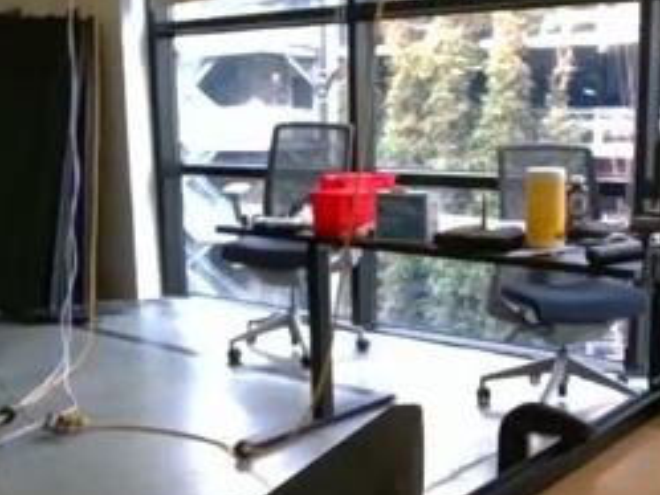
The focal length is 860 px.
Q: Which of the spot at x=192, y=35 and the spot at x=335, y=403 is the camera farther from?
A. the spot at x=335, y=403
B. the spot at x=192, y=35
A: B. the spot at x=192, y=35
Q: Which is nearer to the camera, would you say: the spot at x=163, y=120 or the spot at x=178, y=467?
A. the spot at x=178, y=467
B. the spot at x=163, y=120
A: A. the spot at x=178, y=467
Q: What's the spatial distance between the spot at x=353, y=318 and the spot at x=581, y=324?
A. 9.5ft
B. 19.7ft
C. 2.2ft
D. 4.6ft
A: D. 4.6ft
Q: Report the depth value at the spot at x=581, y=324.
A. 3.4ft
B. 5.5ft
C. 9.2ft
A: C. 9.2ft
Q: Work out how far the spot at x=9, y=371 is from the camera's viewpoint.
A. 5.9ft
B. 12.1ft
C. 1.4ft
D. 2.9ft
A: B. 12.1ft
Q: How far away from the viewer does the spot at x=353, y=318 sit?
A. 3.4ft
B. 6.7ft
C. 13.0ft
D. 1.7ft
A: C. 13.0ft
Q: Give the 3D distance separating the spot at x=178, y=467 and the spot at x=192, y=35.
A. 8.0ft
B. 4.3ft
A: A. 8.0ft
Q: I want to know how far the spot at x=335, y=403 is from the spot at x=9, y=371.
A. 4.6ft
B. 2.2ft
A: A. 4.6ft
